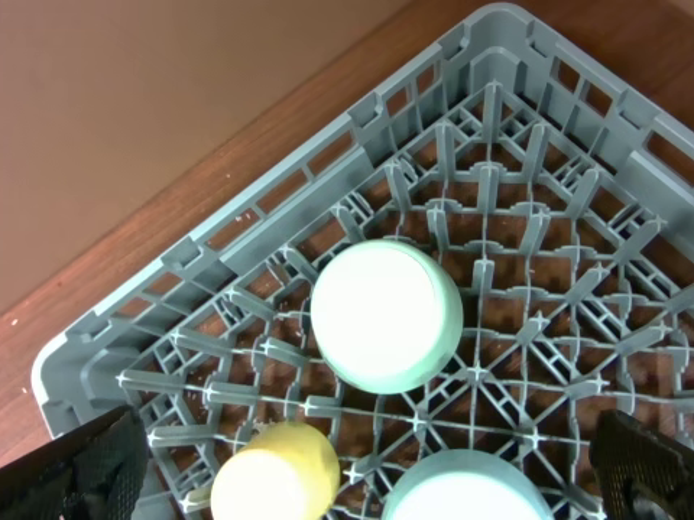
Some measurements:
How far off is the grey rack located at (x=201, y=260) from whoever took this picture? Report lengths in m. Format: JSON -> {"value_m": 0.401}
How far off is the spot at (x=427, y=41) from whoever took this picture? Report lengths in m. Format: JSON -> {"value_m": 0.502}
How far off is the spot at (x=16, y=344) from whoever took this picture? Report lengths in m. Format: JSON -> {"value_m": 0.507}
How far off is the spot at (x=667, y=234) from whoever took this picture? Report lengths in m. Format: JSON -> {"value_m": 0.378}
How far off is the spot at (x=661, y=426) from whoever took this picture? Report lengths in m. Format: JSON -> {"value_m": 0.341}
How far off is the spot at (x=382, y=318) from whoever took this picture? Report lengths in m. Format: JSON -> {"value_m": 0.324}
